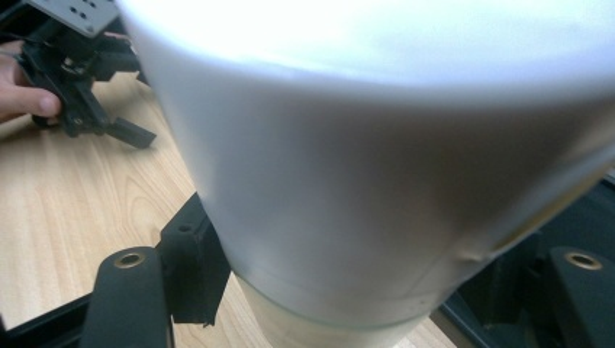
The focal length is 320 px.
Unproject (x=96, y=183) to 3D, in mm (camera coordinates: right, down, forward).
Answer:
(-194, 9, 289)

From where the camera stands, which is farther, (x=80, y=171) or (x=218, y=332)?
(x=80, y=171)

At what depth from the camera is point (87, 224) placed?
0.26m

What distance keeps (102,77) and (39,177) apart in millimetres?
117

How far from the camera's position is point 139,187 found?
0.926 ft

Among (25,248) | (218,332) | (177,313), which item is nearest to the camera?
(177,313)

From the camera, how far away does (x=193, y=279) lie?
0.07m

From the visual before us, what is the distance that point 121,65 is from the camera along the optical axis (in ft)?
1.09

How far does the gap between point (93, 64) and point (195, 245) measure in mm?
314

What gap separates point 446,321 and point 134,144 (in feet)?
1.00

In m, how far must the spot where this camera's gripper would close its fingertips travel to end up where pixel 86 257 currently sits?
0.23

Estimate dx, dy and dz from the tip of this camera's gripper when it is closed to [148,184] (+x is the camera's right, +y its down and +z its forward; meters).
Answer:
(-0.152, 0.004, 0.171)

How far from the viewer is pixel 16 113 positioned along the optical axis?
10.99 inches

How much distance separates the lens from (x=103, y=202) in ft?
0.90

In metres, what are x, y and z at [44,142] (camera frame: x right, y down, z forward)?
(-0.277, -0.033, 0.329)

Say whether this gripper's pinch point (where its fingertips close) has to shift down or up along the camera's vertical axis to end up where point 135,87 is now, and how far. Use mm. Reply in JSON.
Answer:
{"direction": "up", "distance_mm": 112}

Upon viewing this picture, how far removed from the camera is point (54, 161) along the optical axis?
12.24 inches

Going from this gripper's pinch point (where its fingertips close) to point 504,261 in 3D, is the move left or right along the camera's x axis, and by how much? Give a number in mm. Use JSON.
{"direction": "right", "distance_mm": 35}

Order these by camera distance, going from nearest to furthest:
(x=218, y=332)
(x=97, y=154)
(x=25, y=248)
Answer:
(x=218, y=332), (x=25, y=248), (x=97, y=154)

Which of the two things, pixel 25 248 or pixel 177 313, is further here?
pixel 25 248

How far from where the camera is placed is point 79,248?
9.75 inches

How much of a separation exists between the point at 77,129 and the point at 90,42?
76 millimetres

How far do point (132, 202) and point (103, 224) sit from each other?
2.7 centimetres

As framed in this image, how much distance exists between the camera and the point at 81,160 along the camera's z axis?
1.015ft

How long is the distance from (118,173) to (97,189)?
22 mm

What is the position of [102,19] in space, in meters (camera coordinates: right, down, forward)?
(-0.172, -0.130, 0.263)
